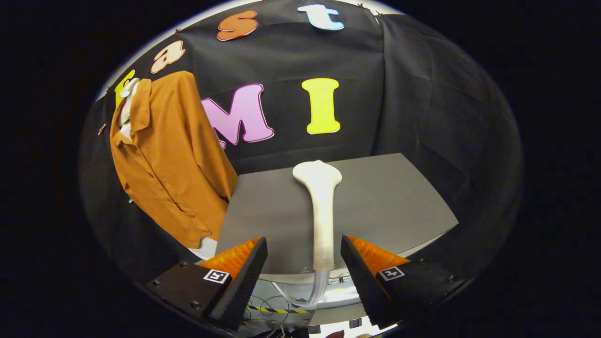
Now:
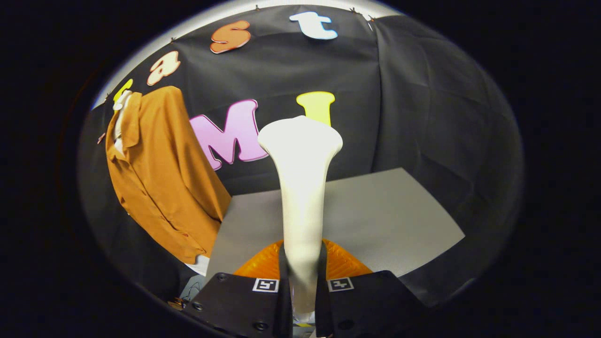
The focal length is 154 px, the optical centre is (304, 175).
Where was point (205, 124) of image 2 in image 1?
[211, 107]
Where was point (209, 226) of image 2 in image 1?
[218, 206]
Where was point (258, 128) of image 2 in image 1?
[263, 111]
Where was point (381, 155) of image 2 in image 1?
[381, 141]
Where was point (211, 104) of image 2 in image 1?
[216, 89]
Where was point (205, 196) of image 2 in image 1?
[215, 175]
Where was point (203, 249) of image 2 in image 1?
[208, 231]
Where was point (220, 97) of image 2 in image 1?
[226, 82]
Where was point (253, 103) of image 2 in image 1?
[259, 87]
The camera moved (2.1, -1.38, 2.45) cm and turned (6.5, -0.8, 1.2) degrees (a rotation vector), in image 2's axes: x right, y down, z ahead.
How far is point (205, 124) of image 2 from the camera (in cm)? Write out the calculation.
In image 1: (211, 107)
Lens distortion: too large to triangulate
Estimated depth ≈ 53.9 cm
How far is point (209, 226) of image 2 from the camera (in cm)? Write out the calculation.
In image 1: (218, 206)
Lens distortion: too large to triangulate
Estimated depth ≈ 28.8 cm
